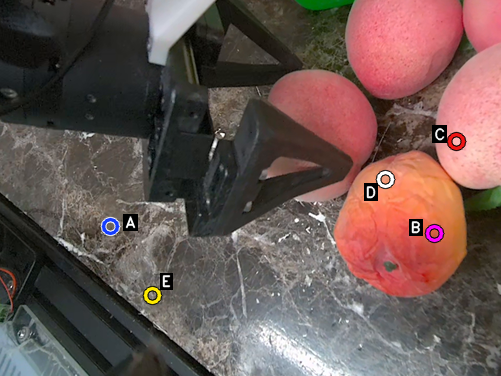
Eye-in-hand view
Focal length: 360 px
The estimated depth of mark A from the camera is 0.405 metres.
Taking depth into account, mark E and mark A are 0.096 metres apart.
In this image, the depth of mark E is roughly 0.346 metres.
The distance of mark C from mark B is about 0.043 metres.
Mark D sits 0.173 metres from the camera.
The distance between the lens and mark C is 0.153 metres.
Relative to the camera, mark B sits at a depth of 0.152 metres.
